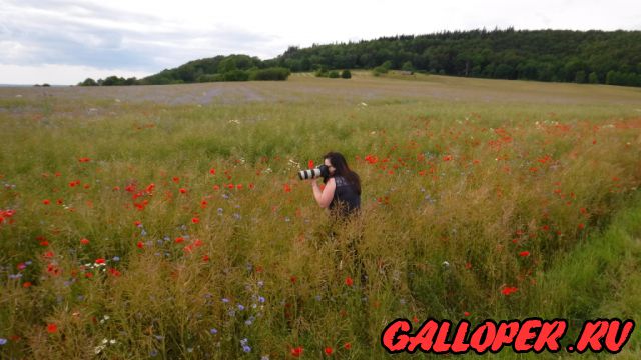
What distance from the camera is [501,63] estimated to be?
74.3 meters

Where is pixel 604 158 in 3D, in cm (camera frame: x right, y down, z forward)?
(528, -40, 701)

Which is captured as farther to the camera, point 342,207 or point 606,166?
point 606,166

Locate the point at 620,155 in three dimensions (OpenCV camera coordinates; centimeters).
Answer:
(588, -48, 739)

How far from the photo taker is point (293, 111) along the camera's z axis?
1371cm

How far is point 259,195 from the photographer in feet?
16.2

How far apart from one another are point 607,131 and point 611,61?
239ft

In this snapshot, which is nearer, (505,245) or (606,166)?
(505,245)

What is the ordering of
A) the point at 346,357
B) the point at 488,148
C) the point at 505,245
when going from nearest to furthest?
the point at 346,357 < the point at 505,245 < the point at 488,148

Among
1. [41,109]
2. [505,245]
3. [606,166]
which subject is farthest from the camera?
[41,109]

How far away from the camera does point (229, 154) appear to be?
7.80 metres

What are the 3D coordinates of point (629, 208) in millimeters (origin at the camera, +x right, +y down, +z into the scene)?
(4295, 397, 5242)

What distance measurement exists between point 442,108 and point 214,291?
1680cm

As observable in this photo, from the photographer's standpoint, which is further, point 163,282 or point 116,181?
point 116,181

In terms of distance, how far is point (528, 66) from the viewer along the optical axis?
69062 millimetres

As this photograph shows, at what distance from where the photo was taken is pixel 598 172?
5.98 m

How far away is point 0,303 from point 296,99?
66.4 ft

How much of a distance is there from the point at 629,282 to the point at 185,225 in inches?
165

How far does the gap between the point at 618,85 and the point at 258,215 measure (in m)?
76.0

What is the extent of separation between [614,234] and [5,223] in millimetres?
6198

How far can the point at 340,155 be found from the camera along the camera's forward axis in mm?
4340

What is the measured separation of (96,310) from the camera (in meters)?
2.56

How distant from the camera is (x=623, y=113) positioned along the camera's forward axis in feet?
63.3
